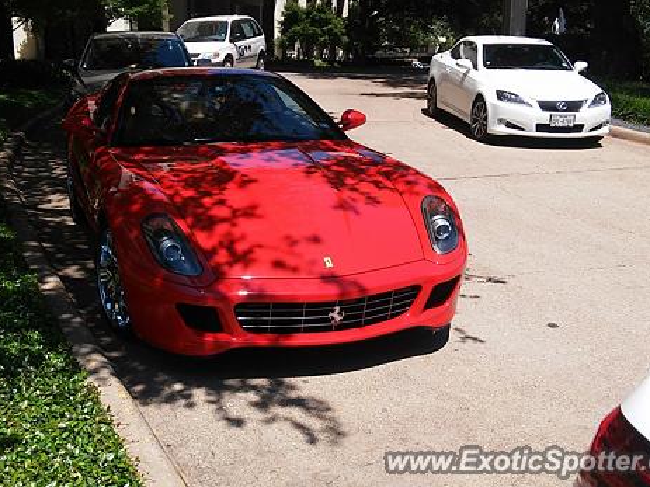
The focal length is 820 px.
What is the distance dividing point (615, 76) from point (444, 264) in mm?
18467

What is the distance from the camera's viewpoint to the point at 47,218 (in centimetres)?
777

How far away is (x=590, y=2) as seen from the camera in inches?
1602

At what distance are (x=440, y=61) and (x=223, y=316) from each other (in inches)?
462

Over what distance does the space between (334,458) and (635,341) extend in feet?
7.73

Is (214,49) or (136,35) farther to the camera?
(214,49)

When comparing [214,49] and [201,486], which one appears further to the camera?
[214,49]

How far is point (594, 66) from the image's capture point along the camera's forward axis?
2180cm

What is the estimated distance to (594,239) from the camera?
7.49 m

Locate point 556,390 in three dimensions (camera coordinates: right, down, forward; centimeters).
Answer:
(123, 78, 444)

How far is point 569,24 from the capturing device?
1932 inches

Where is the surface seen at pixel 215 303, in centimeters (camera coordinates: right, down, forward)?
(-55, 30, 412)

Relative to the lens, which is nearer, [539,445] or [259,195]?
[539,445]

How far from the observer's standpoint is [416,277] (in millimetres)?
4439

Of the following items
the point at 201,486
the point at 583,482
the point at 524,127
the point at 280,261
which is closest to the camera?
the point at 583,482

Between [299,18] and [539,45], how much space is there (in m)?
34.9

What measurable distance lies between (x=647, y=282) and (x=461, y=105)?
7.78 metres

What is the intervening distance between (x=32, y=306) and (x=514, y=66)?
10228 mm

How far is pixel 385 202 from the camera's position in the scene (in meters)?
4.77

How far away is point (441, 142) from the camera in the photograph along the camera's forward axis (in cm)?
1274

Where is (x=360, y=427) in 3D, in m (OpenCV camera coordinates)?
(0.17, 0.89, 4.00)

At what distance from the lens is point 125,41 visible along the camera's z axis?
13.1 meters

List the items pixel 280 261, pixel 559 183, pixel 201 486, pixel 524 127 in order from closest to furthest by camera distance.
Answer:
pixel 201 486 < pixel 280 261 < pixel 559 183 < pixel 524 127
